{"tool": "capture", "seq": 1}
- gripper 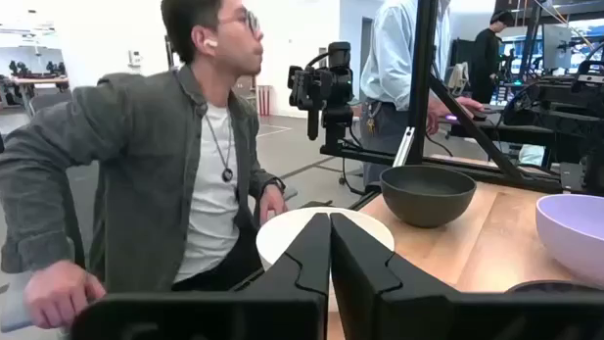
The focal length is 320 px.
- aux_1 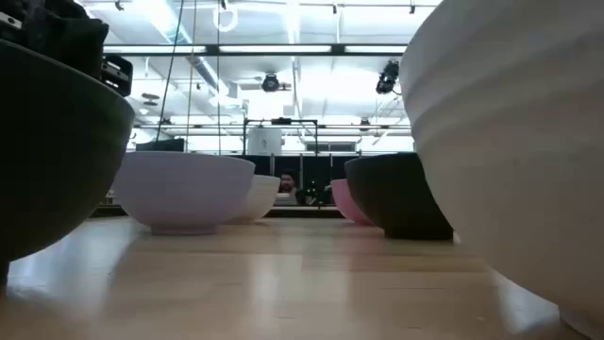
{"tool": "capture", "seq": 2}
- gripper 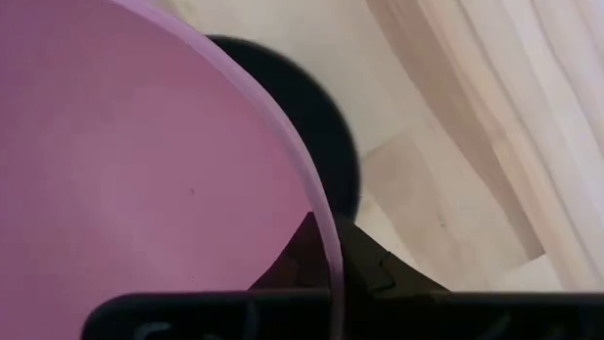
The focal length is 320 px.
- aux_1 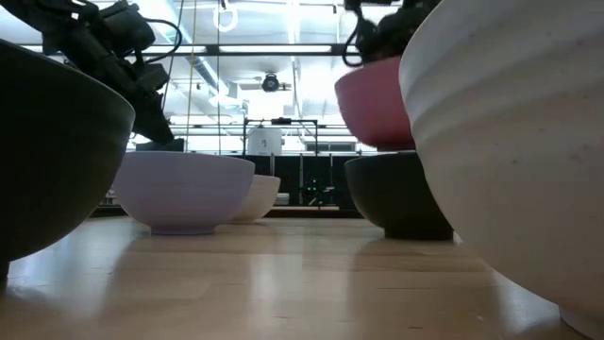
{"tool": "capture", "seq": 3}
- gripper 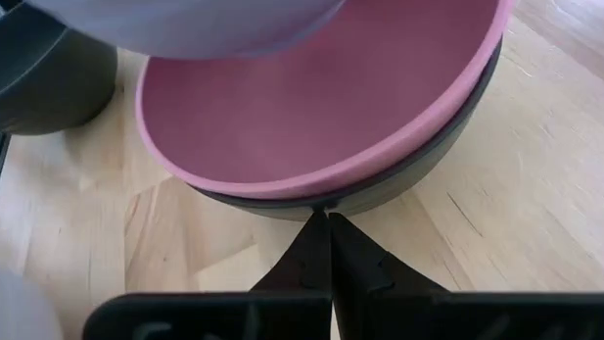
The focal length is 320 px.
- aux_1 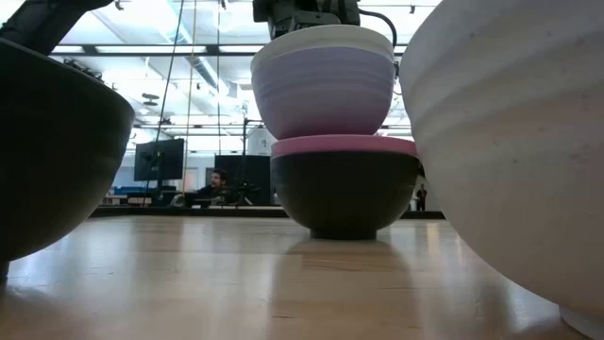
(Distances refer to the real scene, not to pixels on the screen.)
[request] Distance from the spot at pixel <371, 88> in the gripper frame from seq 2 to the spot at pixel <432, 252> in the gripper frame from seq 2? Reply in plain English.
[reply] It comes to 13.9 cm.
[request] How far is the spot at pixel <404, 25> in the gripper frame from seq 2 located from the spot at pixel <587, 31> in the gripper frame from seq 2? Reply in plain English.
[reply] The distance is about 12.0 cm.
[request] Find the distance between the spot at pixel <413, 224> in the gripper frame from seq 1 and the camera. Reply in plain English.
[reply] Somewhere near 51.4 cm.
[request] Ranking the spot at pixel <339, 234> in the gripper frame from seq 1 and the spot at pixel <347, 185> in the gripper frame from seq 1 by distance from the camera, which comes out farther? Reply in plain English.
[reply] My answer is the spot at pixel <347, 185> in the gripper frame from seq 1.
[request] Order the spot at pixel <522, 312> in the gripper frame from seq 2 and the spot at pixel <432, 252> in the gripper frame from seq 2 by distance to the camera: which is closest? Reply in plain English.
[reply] The spot at pixel <522, 312> in the gripper frame from seq 2, it seems.
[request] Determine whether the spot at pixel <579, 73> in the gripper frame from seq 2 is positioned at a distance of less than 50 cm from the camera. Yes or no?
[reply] Yes.
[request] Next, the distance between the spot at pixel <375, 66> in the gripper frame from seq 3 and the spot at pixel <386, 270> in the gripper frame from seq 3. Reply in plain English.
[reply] About 12.4 cm.
